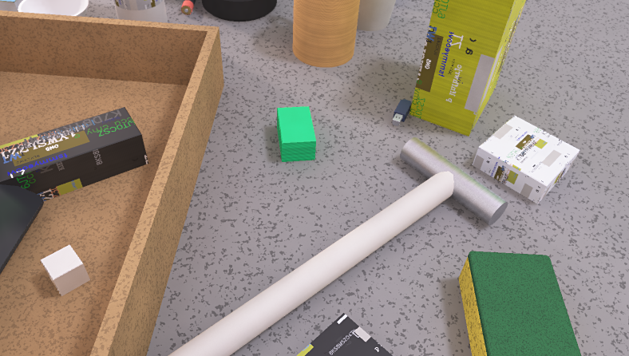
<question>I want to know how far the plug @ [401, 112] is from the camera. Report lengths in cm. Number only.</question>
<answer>59.7</answer>
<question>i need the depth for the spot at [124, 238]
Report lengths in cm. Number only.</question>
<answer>47.3</answer>
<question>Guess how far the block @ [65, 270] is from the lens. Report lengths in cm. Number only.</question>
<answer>42.0</answer>
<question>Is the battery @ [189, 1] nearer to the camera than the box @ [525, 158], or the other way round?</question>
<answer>box</answer>
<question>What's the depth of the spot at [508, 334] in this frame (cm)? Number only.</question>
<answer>38.7</answer>
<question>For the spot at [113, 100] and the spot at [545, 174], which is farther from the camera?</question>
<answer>spot at [113, 100]</answer>
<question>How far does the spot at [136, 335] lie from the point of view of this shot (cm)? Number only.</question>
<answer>37.8</answer>
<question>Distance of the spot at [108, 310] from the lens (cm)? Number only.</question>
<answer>34.5</answer>
